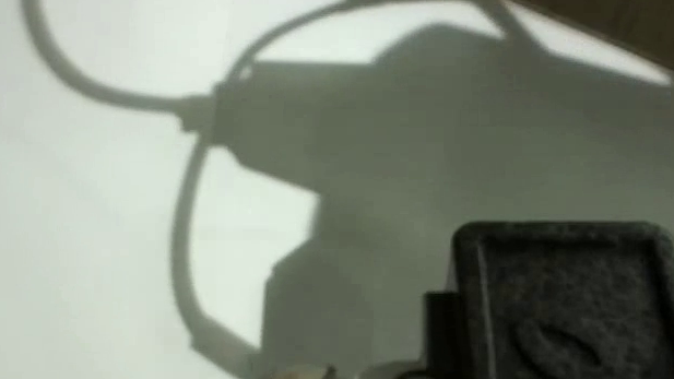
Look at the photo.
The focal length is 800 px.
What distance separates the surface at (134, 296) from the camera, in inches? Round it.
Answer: 12 in
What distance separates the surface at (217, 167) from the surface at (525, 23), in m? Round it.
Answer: 0.29 m
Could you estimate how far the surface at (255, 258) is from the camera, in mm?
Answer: 322 mm
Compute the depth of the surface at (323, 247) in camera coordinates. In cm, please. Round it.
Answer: 33 cm
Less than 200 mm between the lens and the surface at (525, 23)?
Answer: nope
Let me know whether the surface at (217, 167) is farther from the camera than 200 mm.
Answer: yep
